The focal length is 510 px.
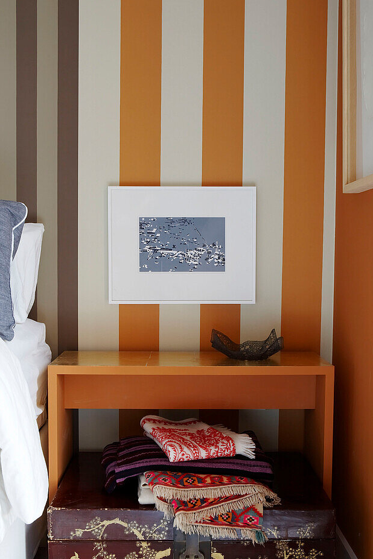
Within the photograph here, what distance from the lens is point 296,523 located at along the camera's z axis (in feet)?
5.07

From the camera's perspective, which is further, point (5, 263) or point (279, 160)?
point (279, 160)

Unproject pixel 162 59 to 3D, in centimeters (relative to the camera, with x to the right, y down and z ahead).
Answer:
(-10, -87, 202)

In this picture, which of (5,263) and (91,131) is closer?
(5,263)

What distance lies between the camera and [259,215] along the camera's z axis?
6.75ft

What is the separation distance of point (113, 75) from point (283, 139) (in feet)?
2.38

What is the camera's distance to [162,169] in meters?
2.04

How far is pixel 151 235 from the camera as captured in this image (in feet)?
6.68

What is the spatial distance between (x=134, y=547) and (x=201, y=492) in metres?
0.27

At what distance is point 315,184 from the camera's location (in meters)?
2.05

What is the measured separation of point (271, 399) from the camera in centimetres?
185

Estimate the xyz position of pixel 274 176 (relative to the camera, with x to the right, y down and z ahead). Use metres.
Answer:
(0.35, -0.42, 2.05)

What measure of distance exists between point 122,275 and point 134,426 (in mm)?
618

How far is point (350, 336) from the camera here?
6.05 ft

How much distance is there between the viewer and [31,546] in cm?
175

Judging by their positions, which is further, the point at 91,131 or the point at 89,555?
the point at 91,131

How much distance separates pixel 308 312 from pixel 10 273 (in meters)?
1.16

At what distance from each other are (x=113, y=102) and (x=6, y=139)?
459 mm

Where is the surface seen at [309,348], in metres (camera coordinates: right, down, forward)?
(0.50, 0.28, 2.07)

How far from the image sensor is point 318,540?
1.55 meters

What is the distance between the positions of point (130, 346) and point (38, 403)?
1.45ft
